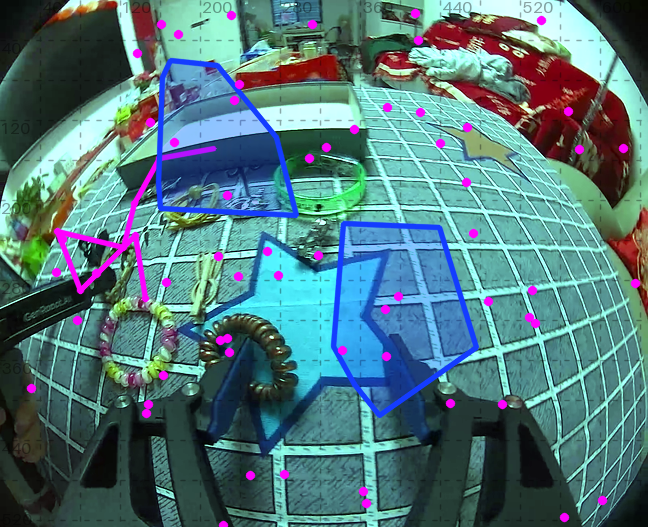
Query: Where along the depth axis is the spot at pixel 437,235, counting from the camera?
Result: It's 16.6cm away.
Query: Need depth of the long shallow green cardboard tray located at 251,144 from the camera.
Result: Roughly 20.2cm.
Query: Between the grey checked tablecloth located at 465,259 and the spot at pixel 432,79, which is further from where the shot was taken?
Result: The spot at pixel 432,79 is further.
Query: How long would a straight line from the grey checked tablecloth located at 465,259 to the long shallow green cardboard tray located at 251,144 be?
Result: It comes to 20.4cm.
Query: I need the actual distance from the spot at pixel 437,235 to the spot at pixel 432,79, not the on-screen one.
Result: Around 157.9cm, point to point.
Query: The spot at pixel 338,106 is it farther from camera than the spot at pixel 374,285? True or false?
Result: true
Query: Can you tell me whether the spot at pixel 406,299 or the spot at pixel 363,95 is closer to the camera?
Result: The spot at pixel 406,299 is the nearer one.
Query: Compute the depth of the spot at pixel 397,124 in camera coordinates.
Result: Somewhere near 27.5cm.
